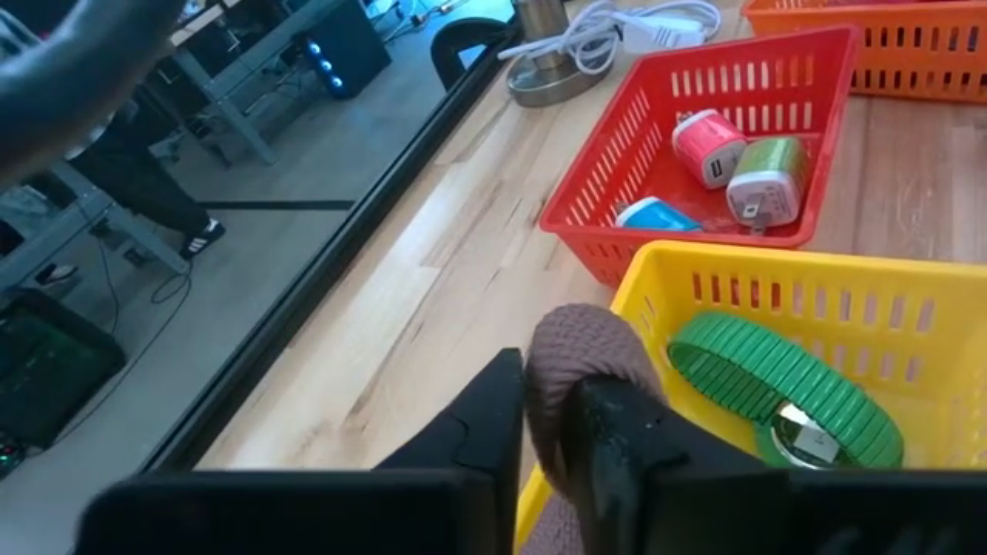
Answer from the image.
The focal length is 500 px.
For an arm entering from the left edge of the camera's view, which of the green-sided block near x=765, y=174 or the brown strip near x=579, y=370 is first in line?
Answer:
The brown strip.
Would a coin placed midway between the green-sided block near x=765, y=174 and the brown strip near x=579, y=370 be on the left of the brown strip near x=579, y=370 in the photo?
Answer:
No.
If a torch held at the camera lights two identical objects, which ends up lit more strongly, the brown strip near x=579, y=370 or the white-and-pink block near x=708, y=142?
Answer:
The brown strip.
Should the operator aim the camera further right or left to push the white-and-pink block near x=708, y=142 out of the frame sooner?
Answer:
Left.
